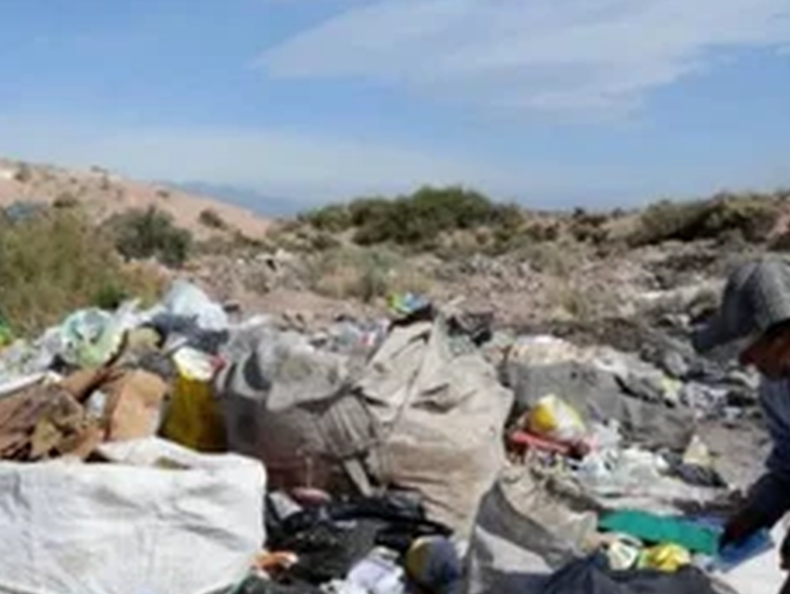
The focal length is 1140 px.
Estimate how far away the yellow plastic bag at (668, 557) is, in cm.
349.2
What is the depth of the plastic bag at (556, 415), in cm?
537.5
